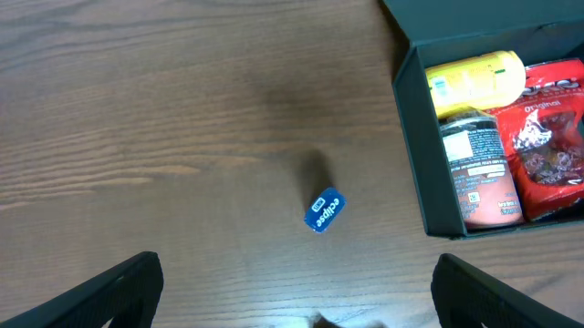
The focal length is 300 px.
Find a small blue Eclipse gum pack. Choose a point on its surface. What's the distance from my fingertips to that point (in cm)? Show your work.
Where the fingertips would meet: at (291, 268), depth ≈ 9.5 cm
Small blue Eclipse gum pack: at (327, 206), depth ≈ 25.6 cm
Ahead = object depth − fingertip depth = 25.6 − 9.5 = 16.1 cm
Right of the fingertips ≈ 2.9 cm
Down from the fingertips ≈ 0.3 cm
Total distance = √(ahead² + right² + down²) = √(16.1² + 2.9² + 0.3²) = 16.4 cm
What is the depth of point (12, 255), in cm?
35.0
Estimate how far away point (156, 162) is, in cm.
35.9
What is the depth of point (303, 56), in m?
0.37
